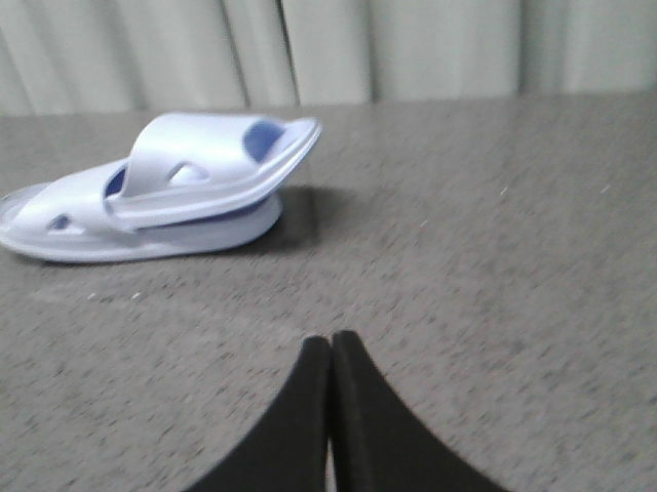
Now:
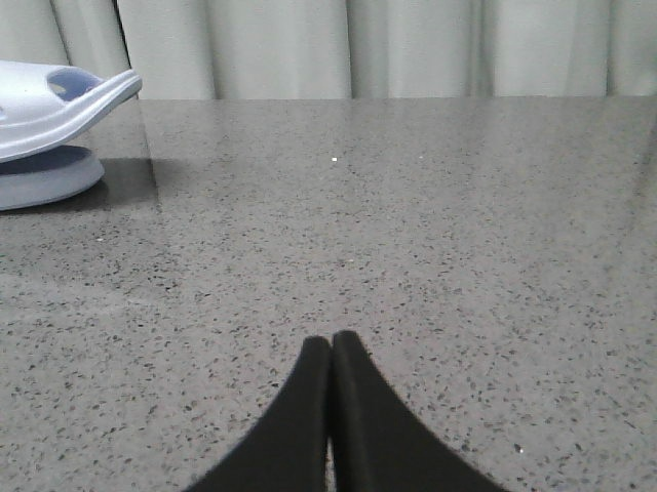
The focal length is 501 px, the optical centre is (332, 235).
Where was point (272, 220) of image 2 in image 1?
[442, 278]
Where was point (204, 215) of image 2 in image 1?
[374, 266]
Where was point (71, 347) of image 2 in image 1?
hidden
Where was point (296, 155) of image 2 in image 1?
[461, 183]
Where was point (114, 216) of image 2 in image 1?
[292, 263]
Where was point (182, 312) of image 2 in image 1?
hidden
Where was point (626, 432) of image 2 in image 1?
out of view
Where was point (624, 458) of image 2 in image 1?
out of view
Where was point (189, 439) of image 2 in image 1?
out of view
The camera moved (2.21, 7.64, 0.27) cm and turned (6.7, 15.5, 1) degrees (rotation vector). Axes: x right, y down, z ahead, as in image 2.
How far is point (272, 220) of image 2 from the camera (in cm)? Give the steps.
Same point in image 1: (442, 278)
Lens distortion: small
Without the rotation = (442, 278) rotated by (-6.7, -15.5, -1) degrees = (306, 336)
Shift in y = 336 - 220 = 116 px
Pixels from centre = 336 - 235 = 101 px
Depth = (focal length × move down - pixels from centre × move ahead) / shift = (501 × 7.64 - 101 × 0.27) / 116 = (3827.64 - 27.27) / 116 = 3800.37 / 116 = 32.8 cm
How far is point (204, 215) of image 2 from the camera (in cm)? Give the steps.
Same point in image 1: (374, 266)
Lens distortion: small
Without the rotation = (374, 266) rotated by (-6.7, -15.5, -1) degrees = (238, 327)
Shift in y = 327 - 215 = 112 px
Pixels from centre = 327 - 235 = 92 px
Depth = (focal length × move down - pixels from centre × move ahead) / shift = (501 × 7.64 - 92 × 0.27) / 112 = (3827.64 - 24.84) / 112 = 3802.8 / 112 = 34.0 cm
